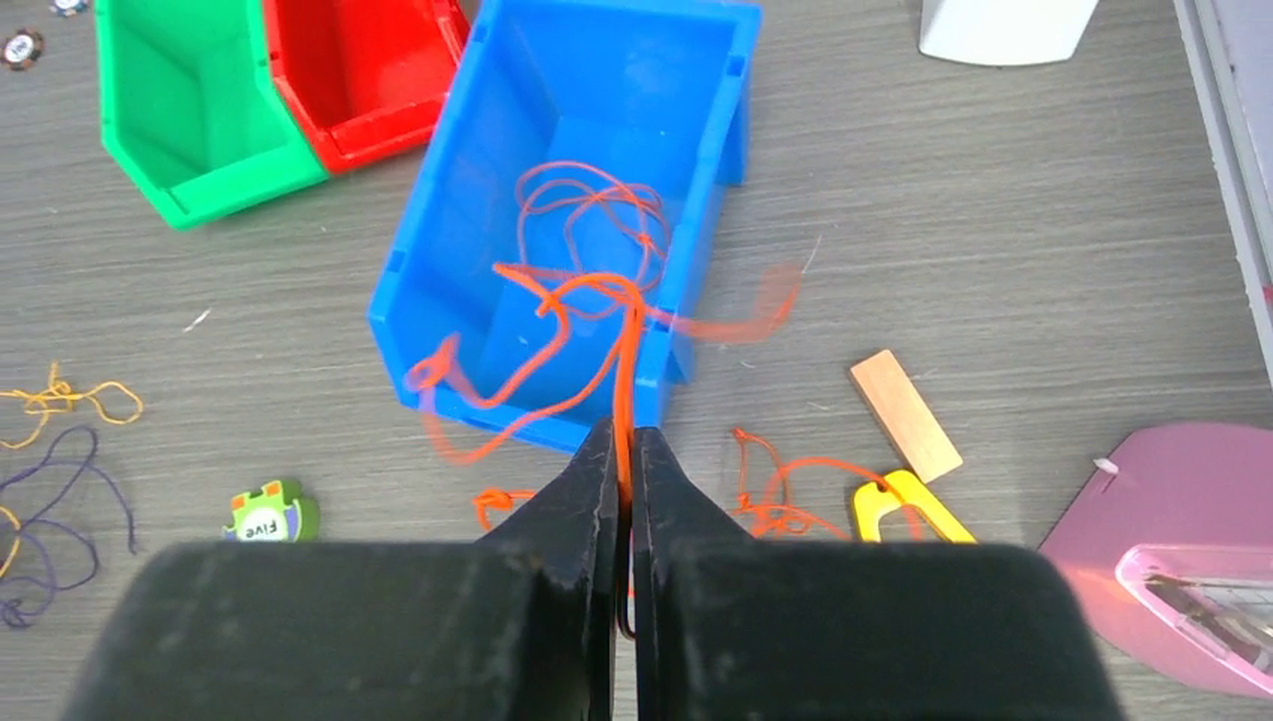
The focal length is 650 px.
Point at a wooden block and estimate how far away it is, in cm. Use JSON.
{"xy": [886, 386], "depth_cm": 36.8}
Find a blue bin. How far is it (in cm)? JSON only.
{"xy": [598, 83], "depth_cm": 40.5}
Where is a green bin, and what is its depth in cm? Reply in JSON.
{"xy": [204, 141], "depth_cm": 49.5}
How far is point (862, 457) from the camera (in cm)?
37.3
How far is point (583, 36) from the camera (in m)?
0.366
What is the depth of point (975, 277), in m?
0.387
